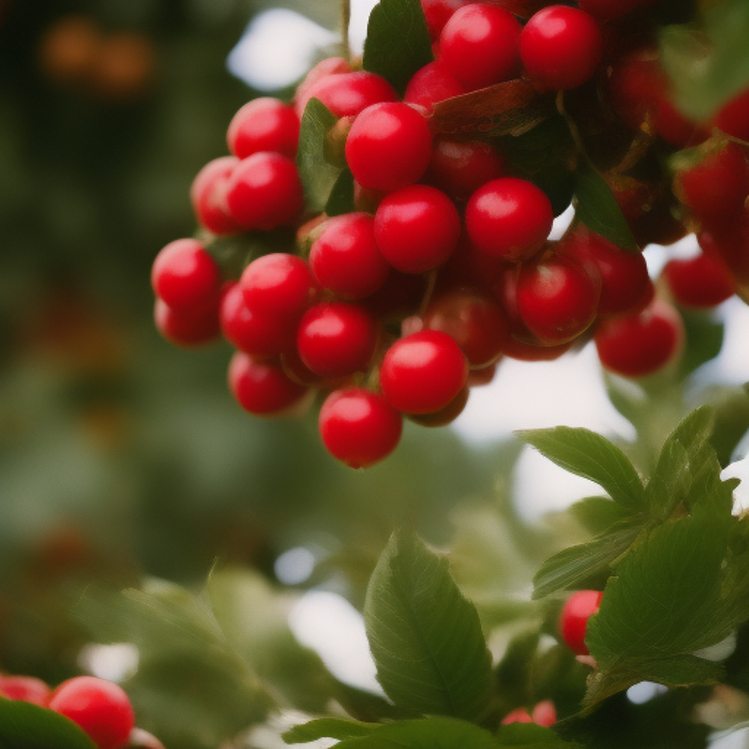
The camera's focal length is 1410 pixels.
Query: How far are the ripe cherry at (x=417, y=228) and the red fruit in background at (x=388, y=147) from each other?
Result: 1.0 centimetres
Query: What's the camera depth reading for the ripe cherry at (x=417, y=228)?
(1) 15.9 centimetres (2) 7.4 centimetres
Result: 1
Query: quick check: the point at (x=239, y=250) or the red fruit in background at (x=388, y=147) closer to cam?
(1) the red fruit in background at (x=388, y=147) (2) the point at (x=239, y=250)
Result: 1
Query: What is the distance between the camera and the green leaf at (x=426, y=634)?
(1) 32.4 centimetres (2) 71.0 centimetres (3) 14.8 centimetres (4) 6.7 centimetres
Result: 3
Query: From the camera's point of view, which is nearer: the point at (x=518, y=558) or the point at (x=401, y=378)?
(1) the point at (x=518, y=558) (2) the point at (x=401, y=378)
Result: 2
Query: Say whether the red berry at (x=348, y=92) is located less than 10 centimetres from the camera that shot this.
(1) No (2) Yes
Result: 1
